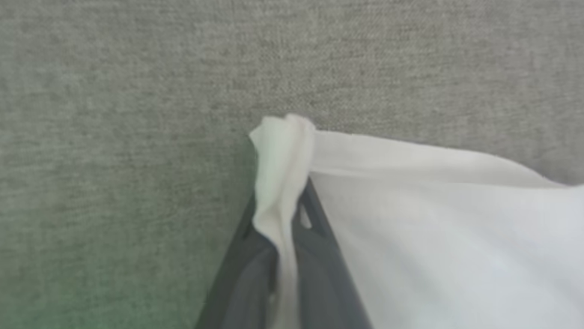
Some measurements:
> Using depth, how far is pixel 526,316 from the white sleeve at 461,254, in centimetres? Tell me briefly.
Looks like 3.2 centimeters.
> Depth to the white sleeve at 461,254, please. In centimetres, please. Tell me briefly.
Maybe 10.4 centimeters.
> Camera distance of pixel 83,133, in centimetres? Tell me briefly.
Somewhere near 8.9 centimeters.
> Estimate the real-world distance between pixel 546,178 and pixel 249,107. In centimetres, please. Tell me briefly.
I get 9.5 centimeters.
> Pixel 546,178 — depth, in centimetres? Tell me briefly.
It's 11.4 centimeters away.
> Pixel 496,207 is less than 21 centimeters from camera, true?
Yes
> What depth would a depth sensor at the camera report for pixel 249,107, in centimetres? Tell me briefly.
It's about 9.6 centimeters away.
